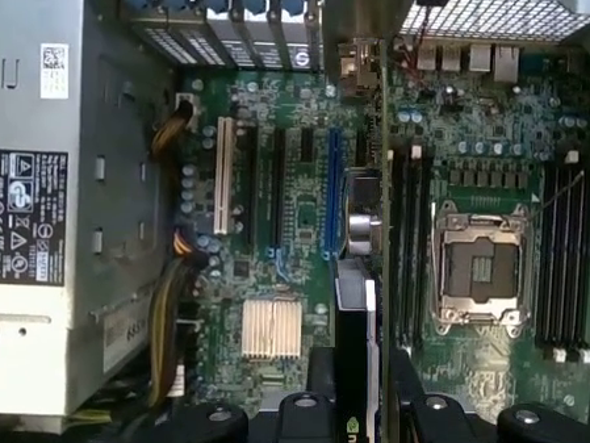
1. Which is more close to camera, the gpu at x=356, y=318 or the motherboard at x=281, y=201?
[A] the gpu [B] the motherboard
A
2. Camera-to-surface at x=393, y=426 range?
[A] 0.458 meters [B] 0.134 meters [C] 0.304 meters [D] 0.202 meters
B
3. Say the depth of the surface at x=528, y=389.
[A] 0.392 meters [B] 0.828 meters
A
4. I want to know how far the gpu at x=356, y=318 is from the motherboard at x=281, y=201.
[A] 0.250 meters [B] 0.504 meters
A
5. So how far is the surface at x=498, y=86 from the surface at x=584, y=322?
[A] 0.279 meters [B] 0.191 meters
B
